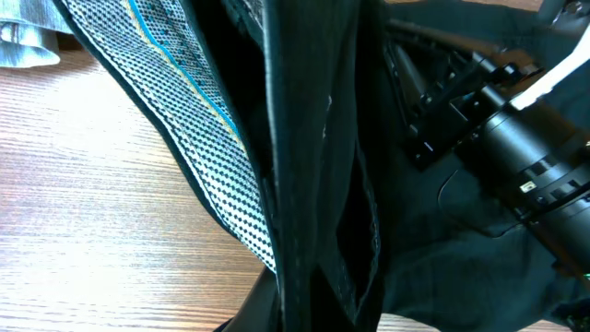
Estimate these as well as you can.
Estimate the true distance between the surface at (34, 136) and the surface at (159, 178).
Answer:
Roughly 90 millimeters in a straight line.
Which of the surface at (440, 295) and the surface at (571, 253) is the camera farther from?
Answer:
The surface at (440, 295) is the more distant one.
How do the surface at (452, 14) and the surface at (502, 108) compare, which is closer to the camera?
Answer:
That would be the surface at (502, 108).
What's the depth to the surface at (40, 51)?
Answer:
About 185 millimeters from the camera.
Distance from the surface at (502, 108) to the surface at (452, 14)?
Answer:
Looks like 131 millimeters.
